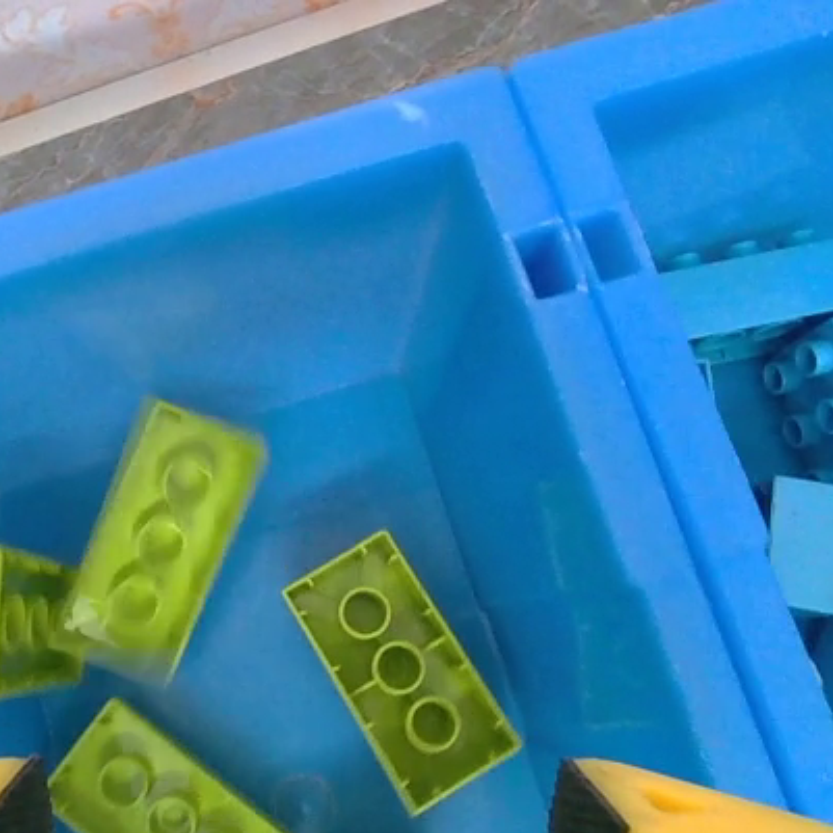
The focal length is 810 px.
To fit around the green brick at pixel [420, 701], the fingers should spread 0.031 m.
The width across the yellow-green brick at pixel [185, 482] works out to 0.032 m.
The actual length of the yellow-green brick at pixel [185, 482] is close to 0.067 m.
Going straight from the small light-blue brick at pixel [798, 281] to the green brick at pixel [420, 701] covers 0.145 m.
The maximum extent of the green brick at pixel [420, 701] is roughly 0.063 m.
